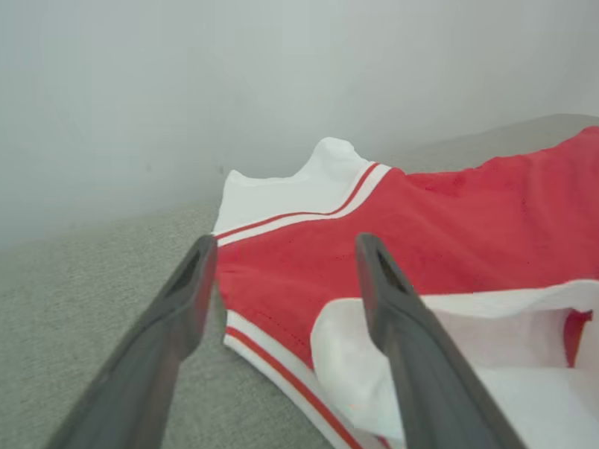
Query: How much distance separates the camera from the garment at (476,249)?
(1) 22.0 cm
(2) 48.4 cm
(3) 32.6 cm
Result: 1
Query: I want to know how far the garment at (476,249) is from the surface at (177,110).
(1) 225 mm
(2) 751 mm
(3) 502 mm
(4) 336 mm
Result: 4
